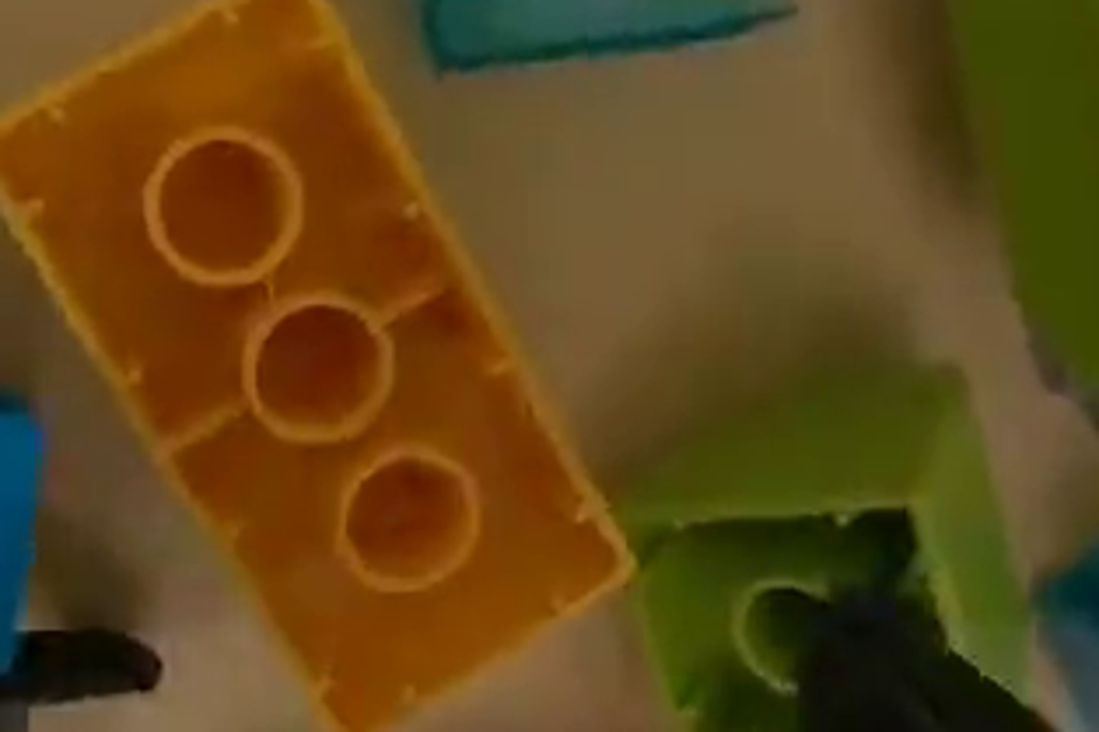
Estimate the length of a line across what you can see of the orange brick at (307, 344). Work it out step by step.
True size ~ 6.2 cm
Opposite edges: (129, 48), (495, 658)
Apparent size = sqrt((495 - 129)**2 + (658 - 48)**2) = 711 px
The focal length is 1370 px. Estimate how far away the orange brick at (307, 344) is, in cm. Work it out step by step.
Distance = focal length * true size / apparent size = 1370 * 6.2 / 711 = 11.9 cm
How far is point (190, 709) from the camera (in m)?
0.14
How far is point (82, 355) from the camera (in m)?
0.14
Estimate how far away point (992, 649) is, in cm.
13.6
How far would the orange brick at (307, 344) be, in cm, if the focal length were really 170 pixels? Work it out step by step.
Distance = focal length * true size / apparent size = 170 * 6.2 / 711 = 1.5 cm
